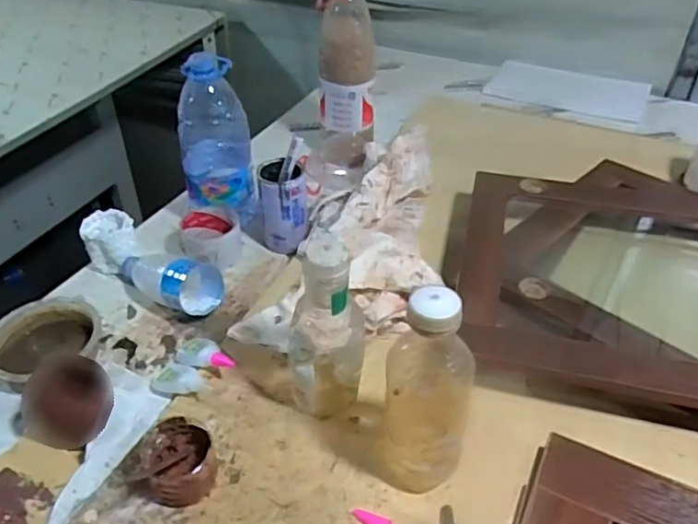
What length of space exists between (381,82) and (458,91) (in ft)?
0.56

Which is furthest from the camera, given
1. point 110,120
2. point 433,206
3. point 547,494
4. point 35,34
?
point 110,120

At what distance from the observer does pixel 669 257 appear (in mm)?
802

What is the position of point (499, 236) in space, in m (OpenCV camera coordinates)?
(0.186, -0.032, 0.769)

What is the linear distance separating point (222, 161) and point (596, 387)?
0.57 m

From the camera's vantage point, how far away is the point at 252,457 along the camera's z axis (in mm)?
595

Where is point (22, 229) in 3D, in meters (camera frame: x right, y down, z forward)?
(-0.947, -0.094, 1.707)

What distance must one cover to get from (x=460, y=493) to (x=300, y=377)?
0.18 meters

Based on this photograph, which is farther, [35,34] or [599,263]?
[35,34]

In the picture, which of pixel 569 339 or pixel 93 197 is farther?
pixel 93 197

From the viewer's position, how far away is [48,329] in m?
0.73

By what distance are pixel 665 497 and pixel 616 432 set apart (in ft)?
0.94

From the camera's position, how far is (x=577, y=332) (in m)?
0.67

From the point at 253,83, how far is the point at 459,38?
587 millimetres

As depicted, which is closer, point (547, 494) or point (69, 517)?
point (547, 494)

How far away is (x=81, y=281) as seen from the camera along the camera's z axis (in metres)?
0.82

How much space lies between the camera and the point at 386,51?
1295mm

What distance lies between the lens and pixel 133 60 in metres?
1.36

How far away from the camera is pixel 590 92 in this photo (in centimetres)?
125.7

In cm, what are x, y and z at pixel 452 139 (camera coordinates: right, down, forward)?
(17.4, -20.6, 104.1)

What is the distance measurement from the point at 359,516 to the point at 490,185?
1.568 ft

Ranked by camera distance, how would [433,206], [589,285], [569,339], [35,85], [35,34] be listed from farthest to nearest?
[35,34] > [35,85] > [433,206] > [589,285] > [569,339]

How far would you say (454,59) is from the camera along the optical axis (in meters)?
1.33
